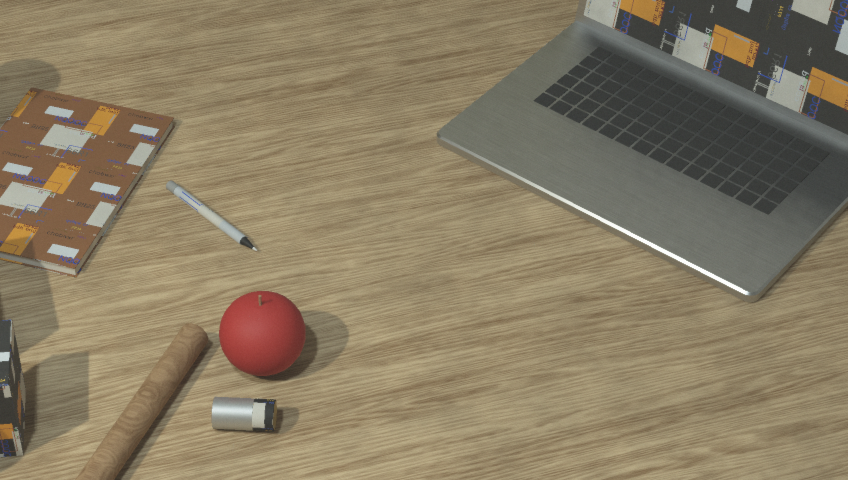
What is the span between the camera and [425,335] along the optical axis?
1.65m

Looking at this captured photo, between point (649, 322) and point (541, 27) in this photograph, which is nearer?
point (649, 322)

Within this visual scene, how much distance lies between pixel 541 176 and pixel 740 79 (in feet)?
0.78

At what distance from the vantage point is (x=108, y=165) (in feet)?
5.88

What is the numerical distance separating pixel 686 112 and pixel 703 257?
203mm

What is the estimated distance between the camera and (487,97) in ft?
6.13

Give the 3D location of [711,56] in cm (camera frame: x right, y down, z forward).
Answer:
(28.1, -17.9, 188.0)

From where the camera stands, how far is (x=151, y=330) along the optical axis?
5.410 feet

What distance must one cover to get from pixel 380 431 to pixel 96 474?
231 mm

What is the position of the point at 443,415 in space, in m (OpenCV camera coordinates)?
(0.016, 0.144, 1.579)

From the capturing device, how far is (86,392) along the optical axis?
1.59 metres

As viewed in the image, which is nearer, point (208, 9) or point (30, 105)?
point (30, 105)

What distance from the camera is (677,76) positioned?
1896 mm

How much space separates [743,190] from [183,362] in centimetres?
54.3

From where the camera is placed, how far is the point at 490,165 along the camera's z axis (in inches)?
70.83

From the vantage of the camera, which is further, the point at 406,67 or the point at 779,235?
the point at 406,67

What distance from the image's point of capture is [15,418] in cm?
151.4
